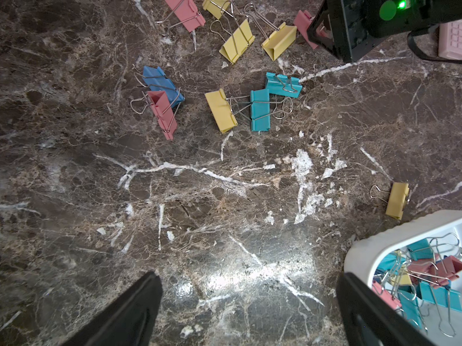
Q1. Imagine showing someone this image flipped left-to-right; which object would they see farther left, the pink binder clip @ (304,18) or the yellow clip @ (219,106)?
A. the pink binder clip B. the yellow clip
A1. A. the pink binder clip

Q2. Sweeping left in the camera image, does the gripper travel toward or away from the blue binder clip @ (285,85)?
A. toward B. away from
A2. B. away from

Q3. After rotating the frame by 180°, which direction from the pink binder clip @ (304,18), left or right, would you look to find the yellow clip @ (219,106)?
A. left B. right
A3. B. right

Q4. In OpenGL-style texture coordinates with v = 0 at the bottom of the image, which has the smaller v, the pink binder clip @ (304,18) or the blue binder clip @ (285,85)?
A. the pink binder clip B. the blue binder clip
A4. B. the blue binder clip

